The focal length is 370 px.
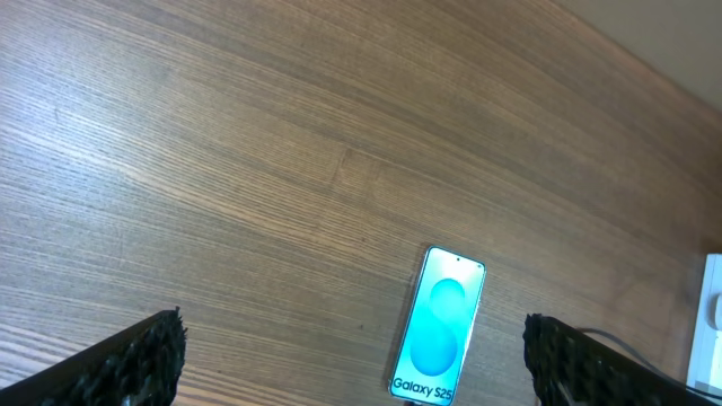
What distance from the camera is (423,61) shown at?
0.386 m

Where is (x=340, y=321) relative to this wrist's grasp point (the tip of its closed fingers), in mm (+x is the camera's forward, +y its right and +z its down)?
(238, -19, 74)

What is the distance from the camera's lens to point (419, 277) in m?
0.362

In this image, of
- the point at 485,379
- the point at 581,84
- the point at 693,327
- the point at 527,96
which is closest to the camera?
the point at 485,379

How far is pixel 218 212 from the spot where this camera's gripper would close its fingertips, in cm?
24.5

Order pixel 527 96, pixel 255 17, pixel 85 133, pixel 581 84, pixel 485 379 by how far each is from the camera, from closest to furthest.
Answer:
pixel 85 133
pixel 255 17
pixel 485 379
pixel 527 96
pixel 581 84

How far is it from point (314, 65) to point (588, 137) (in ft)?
1.143

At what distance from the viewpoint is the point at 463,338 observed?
36.4 centimetres

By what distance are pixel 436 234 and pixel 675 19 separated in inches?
15.54

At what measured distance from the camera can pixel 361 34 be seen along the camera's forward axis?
0.365 metres

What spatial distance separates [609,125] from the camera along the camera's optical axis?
46.8 centimetres

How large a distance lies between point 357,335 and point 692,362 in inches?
18.52

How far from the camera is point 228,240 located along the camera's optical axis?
1.011ft

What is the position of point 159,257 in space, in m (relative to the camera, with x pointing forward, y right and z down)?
(0.291, -0.162, 0.043)

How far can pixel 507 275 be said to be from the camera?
0.397 m

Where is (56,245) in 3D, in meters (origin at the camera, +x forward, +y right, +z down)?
(0.269, -0.227, 0.031)

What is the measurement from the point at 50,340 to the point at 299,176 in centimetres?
22.2

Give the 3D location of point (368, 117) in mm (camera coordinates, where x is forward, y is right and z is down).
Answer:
(360, 6, -85)

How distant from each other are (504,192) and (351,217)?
0.592 feet

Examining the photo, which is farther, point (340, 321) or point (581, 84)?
point (581, 84)

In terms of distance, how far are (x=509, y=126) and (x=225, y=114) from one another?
0.995 ft

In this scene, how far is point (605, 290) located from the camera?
44.2cm

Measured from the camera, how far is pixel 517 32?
43.0cm

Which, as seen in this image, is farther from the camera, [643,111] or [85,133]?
[643,111]

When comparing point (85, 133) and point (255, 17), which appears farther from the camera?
point (255, 17)

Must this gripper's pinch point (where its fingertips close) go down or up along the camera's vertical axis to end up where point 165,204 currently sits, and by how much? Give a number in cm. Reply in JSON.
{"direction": "up", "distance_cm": 3.3}

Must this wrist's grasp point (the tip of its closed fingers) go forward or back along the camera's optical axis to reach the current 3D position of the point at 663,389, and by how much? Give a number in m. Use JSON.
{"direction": "back", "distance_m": 0.036}
